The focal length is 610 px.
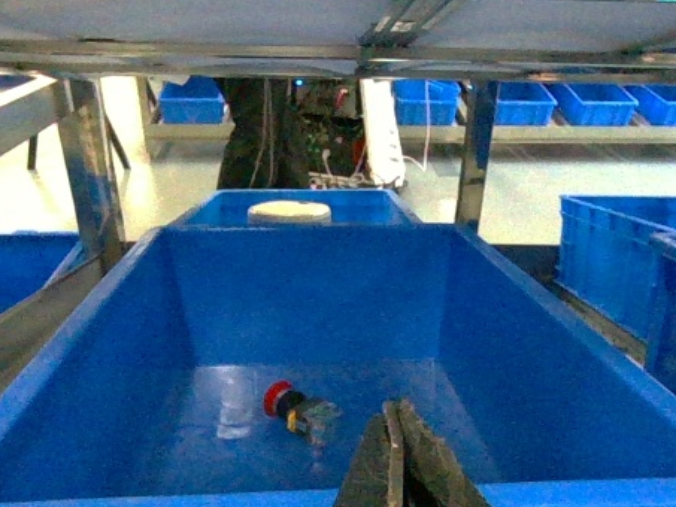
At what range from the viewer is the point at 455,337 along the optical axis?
653mm

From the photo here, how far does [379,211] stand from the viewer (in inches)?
42.71

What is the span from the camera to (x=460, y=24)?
39.8 cm

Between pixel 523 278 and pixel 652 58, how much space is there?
0.719 ft

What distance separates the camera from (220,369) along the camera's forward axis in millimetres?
698

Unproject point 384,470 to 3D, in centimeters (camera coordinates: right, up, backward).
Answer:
(0.6, -2.9, -7.9)

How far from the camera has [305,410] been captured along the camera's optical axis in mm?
558

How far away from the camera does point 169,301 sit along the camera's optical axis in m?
0.64

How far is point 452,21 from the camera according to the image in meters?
0.39

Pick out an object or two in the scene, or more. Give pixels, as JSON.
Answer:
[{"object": "bin", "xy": [149, 504]}]

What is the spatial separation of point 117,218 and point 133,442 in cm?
64.6

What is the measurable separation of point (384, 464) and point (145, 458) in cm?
48.9

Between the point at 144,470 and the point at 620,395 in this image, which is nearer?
the point at 620,395

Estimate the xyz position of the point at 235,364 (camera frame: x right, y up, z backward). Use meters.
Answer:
(-0.122, -0.132, -0.708)

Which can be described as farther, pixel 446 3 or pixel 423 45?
pixel 423 45

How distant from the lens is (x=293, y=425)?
55.6 centimetres

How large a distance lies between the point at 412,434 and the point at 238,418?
1.791ft

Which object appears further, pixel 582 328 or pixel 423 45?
pixel 423 45
